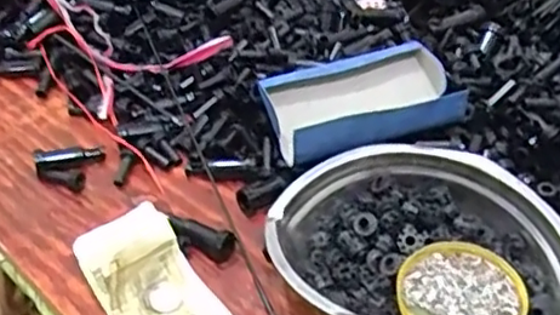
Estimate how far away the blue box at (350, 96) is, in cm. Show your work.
Edge pixels: (278, 144), (466, 92)
Physical span ≈ 17.6 cm
Apparent span = √((466 - 278)² + (144 - 92)²) = 195 px
Focal length ≈ 710 px
Distance from the camera = focal length · physical span / apparent span = 710 · 17.6 / 195 = 64.1 cm
